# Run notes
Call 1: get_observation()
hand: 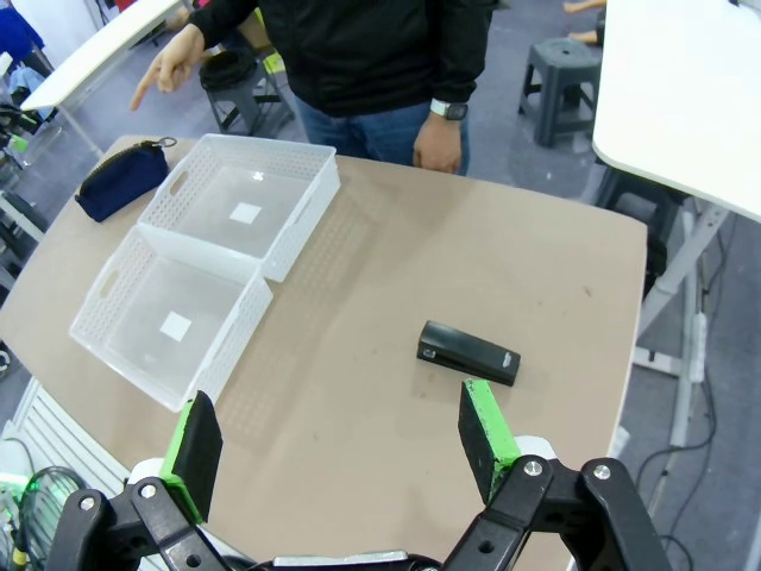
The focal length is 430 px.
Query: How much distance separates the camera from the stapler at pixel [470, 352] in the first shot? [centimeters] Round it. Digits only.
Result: 45
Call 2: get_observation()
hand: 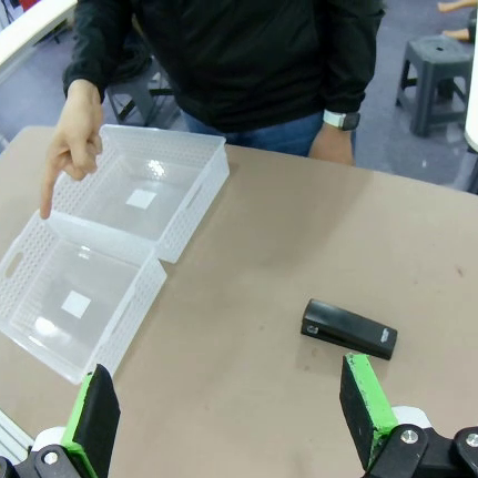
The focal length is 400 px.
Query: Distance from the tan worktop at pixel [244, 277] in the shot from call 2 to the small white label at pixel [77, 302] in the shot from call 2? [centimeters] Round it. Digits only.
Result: 28
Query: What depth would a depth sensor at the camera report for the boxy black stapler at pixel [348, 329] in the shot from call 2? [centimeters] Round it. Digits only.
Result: 45
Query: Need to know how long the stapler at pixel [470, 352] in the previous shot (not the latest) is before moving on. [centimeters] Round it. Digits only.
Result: 11
